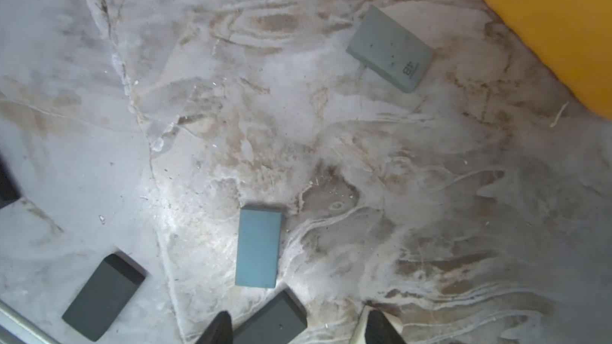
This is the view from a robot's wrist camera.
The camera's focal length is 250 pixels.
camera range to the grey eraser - 14 centimetres
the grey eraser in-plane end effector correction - Right by 5 centimetres, up by 9 centimetres
